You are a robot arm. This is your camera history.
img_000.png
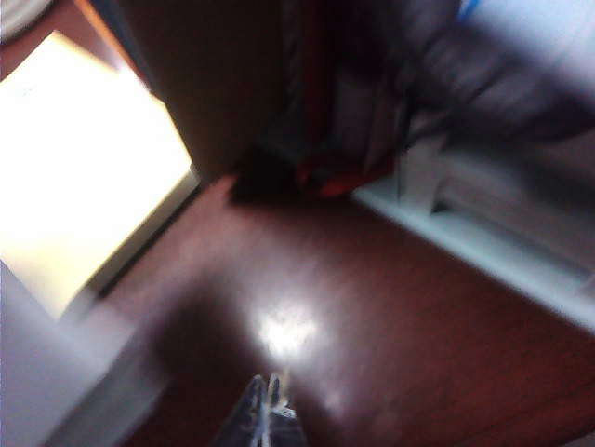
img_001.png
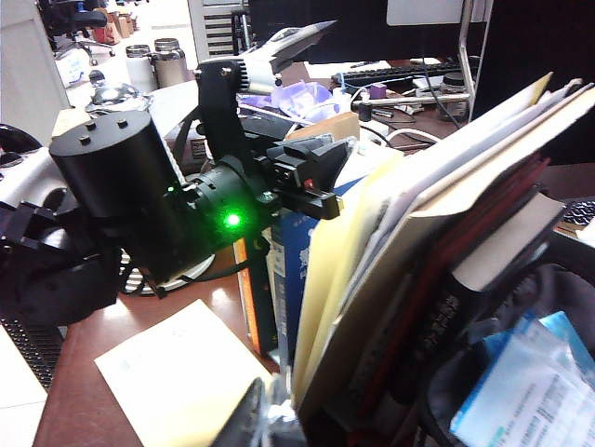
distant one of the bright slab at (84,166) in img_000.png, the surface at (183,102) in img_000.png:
bright slab at (84,166) in img_000.png
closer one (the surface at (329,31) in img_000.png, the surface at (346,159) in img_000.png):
surface at (329,31) in img_000.png
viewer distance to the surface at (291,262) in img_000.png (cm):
25
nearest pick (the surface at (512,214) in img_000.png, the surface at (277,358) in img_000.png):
surface at (512,214) in img_000.png
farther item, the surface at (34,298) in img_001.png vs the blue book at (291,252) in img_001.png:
blue book at (291,252) in img_001.png
